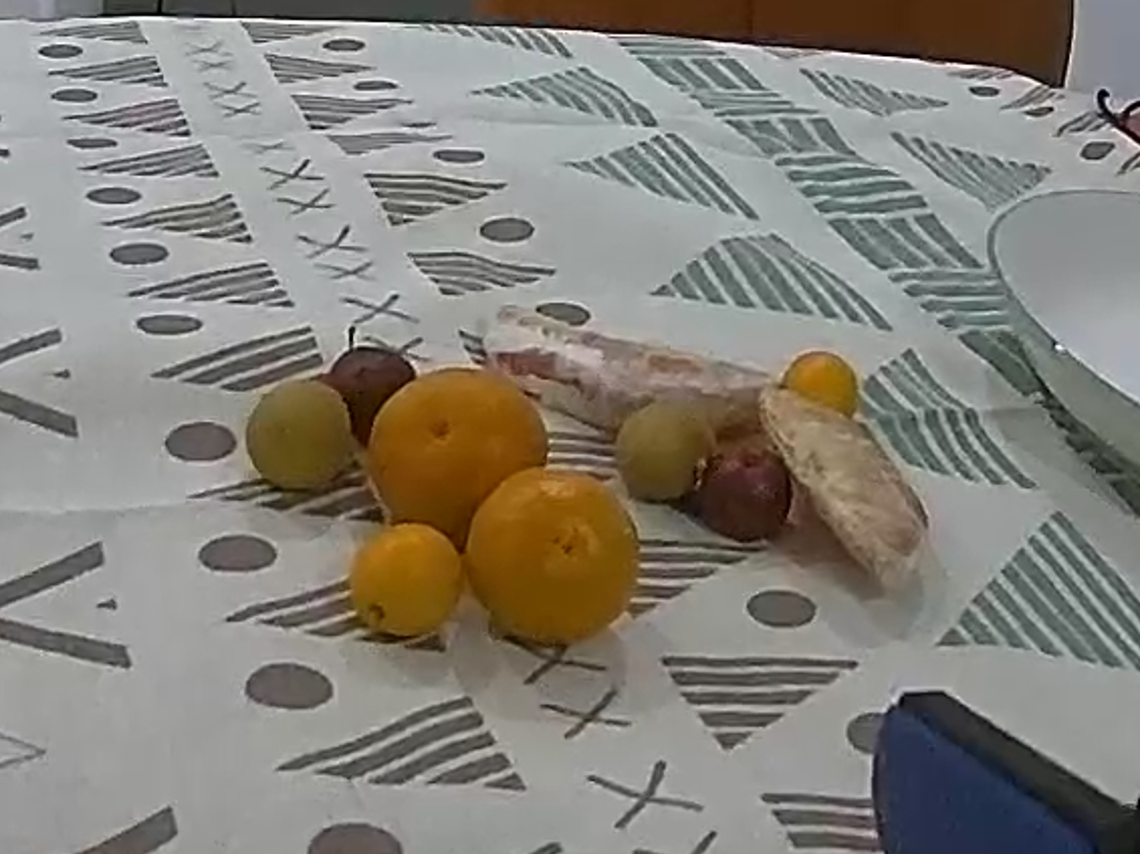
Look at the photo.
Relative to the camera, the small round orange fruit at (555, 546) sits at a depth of 312 mm.
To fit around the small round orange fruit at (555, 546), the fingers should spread 37 mm.
